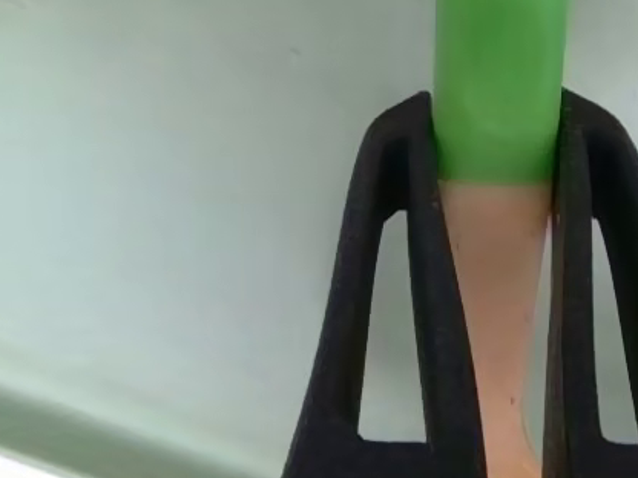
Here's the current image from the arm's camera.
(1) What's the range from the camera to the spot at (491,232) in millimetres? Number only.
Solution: 126
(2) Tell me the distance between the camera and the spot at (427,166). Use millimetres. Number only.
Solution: 119
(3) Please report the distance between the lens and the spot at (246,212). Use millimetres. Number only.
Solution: 203
